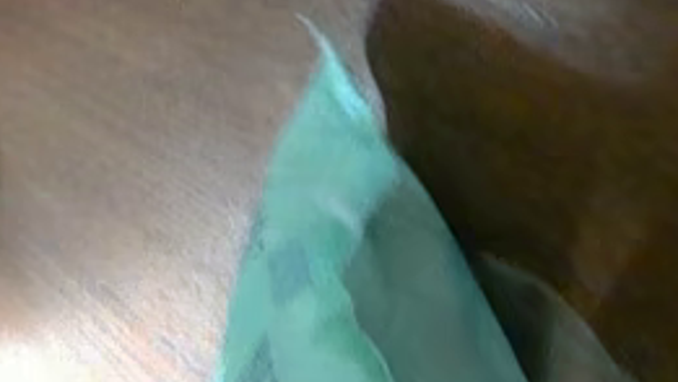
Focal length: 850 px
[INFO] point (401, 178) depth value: 10.5 centimetres
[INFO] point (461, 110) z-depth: 11.0 centimetres
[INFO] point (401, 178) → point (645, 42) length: 3.4 centimetres
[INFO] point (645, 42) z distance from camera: 8.4 centimetres
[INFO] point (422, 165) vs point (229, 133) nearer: point (422, 165)
